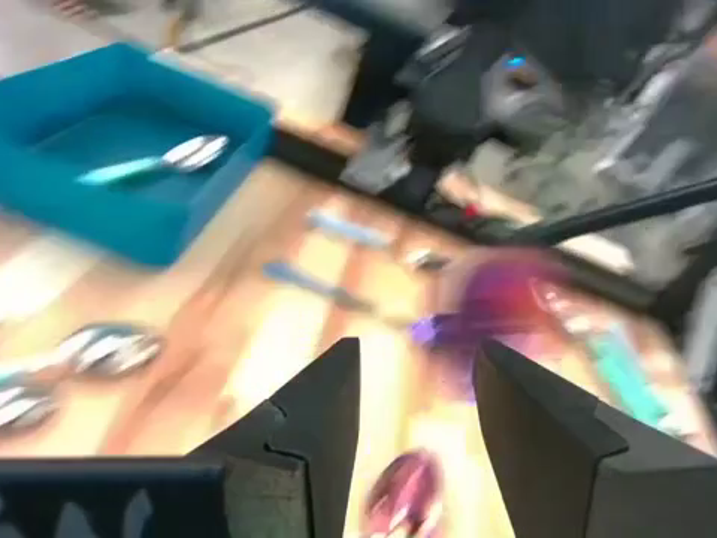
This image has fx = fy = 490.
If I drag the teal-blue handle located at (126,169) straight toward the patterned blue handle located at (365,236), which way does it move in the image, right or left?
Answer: right
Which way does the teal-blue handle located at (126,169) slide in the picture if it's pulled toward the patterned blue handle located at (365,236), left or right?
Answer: right
